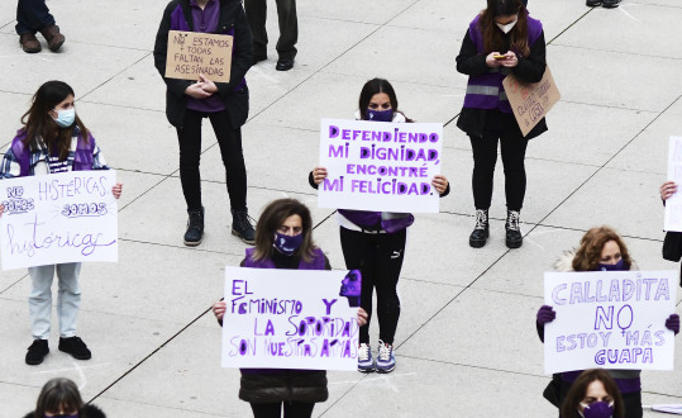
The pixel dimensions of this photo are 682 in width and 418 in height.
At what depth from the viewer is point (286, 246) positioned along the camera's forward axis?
16.5 meters

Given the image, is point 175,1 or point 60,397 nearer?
point 60,397

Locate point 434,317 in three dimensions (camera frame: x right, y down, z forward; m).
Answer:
(0.54, 0.63, 21.34)

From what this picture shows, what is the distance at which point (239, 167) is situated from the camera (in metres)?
22.8

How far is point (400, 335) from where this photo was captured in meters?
21.0

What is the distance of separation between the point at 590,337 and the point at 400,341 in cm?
408

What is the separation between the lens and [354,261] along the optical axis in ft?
63.9

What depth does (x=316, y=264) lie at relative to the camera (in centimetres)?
1668

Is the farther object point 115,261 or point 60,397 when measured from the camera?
point 115,261

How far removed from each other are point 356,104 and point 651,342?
10.2 meters

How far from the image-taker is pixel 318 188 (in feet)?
64.6

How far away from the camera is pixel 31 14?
94.4 ft

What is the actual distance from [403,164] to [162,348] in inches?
76.7

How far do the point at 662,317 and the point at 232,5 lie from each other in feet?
20.5

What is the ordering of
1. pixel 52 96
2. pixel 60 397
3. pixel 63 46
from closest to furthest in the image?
pixel 60 397 → pixel 52 96 → pixel 63 46

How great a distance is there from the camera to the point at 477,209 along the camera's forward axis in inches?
903

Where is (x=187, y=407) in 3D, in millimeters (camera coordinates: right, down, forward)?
(-802, 1037, 19332)

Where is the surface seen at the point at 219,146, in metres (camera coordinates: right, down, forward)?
(-0.79, -0.41, 24.06)

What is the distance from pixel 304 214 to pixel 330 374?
3704 mm

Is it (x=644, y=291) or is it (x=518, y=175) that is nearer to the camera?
(x=644, y=291)

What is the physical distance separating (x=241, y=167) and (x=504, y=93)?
179 centimetres

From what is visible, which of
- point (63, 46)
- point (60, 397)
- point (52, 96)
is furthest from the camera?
point (63, 46)

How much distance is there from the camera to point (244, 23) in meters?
22.7
